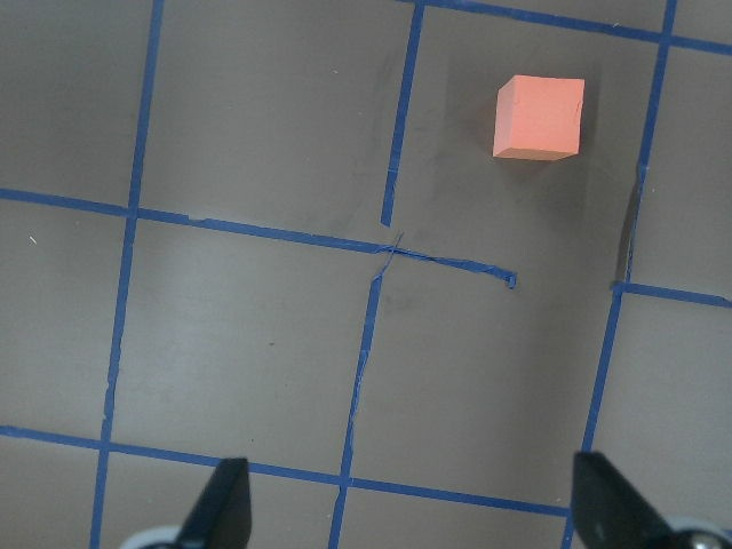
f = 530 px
For alignment with the orange block seen at (540, 109), would you move the gripper left or right? -> right
How far must I push the gripper forward so the fingertips line up with the orange block seen at (540, 109)? -> 309 mm
